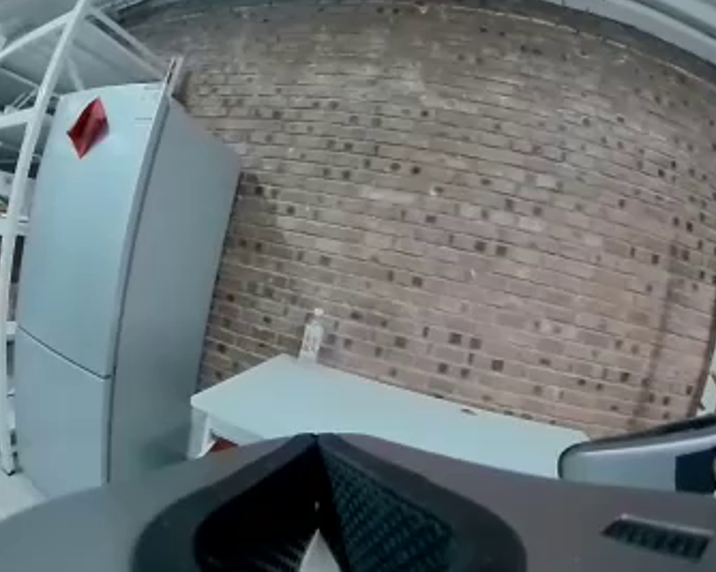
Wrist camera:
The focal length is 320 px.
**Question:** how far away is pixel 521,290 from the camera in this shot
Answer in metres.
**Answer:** approx. 1.145 m

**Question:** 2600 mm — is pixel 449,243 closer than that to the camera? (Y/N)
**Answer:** Y

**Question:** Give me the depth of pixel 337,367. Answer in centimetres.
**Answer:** approx. 123.1 cm

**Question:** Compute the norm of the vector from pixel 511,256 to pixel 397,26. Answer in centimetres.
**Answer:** approx. 108.4 cm

